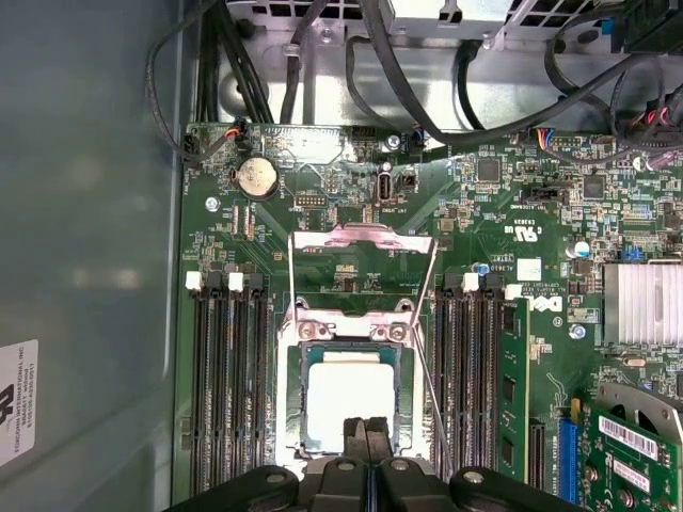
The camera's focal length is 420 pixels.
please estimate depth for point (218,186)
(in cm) 22.4 cm
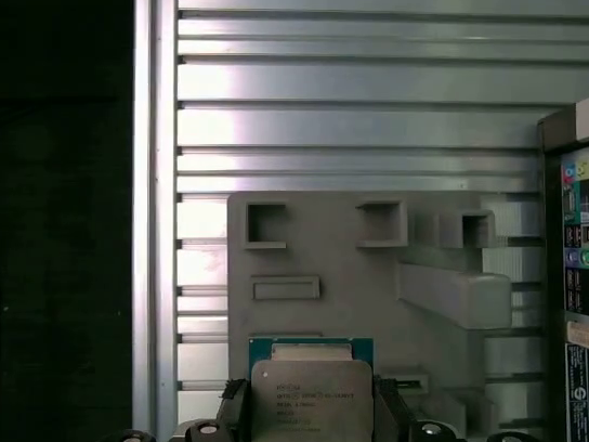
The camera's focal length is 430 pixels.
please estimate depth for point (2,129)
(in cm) 115.2 cm
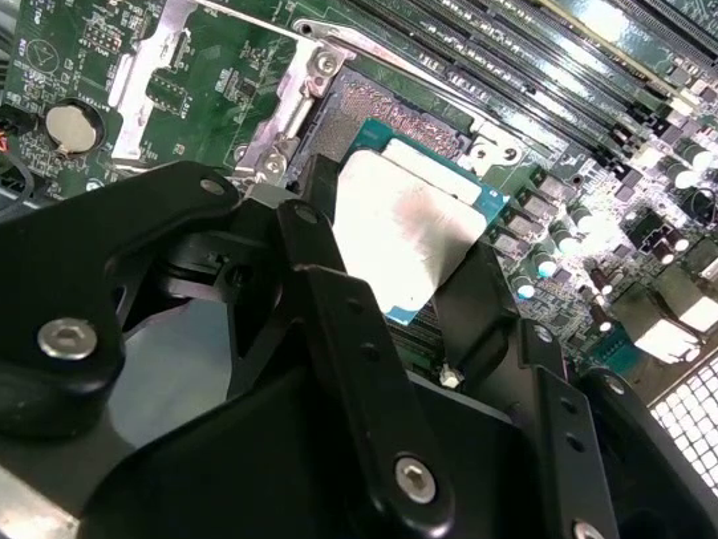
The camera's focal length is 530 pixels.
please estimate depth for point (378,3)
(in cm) 18.4 cm
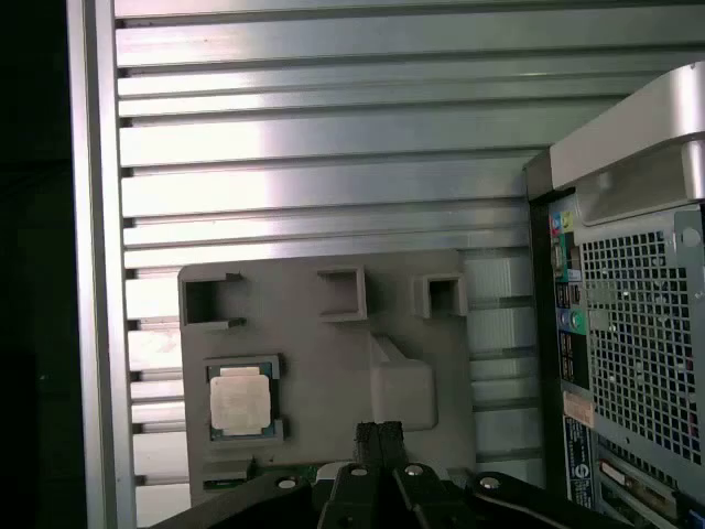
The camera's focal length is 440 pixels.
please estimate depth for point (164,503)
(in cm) 34.0 cm
